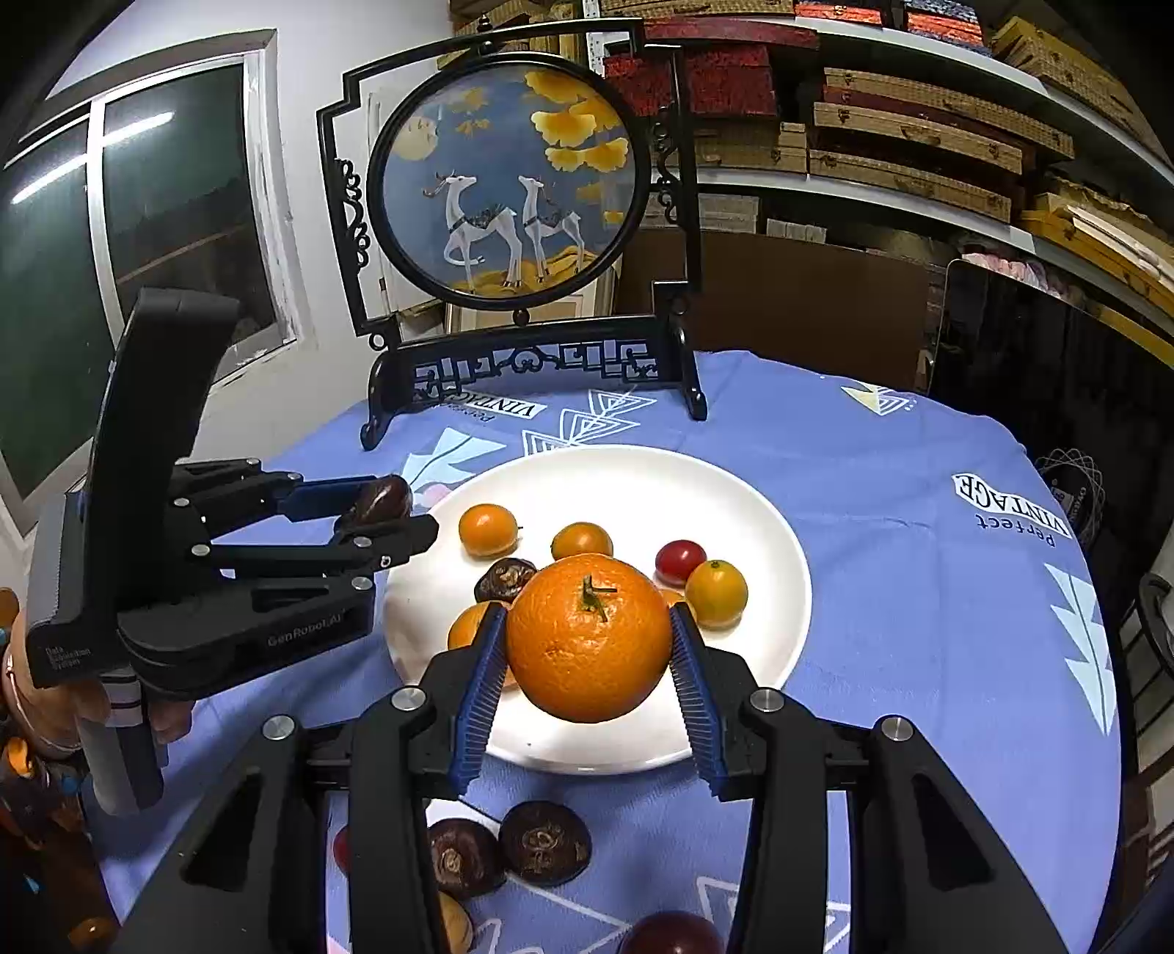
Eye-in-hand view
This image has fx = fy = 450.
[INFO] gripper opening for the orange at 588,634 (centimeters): 4
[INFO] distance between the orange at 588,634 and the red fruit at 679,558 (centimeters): 18
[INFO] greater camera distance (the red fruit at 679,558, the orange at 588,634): red fruit
